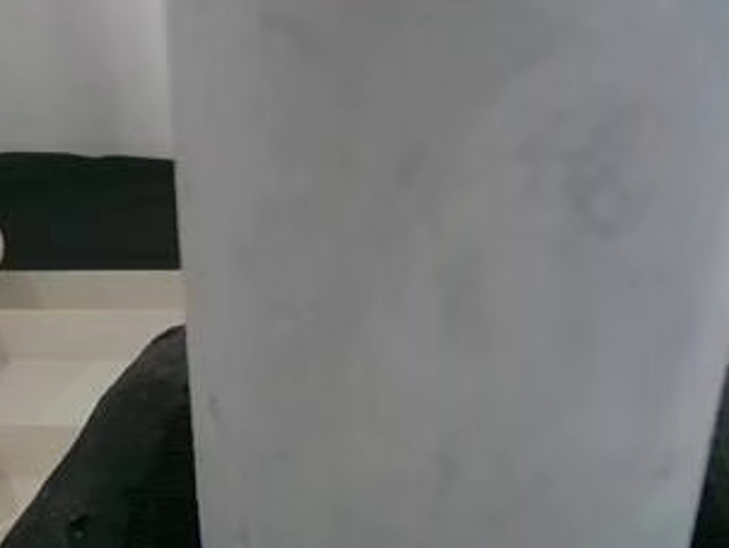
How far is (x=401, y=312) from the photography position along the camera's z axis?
5.6 centimetres

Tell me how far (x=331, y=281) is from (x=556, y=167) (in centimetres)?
1.5

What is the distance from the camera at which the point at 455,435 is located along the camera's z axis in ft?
0.179

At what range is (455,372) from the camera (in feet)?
0.182

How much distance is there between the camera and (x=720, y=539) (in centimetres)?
6.2

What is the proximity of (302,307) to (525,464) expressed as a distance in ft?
0.050

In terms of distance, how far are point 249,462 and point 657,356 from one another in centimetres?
2.5

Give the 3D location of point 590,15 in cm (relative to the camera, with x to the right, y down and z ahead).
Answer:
(1.2, -1.4, 5.4)

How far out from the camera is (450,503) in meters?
0.054

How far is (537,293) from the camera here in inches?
2.25

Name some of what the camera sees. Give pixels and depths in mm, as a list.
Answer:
- leg [467, 203]: 57 mm

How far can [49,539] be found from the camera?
0.206ft

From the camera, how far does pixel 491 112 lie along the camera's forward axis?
2.18 inches

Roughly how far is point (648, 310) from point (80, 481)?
1.55 inches

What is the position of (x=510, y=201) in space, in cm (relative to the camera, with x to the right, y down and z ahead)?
(0.8, -0.4, 5.7)
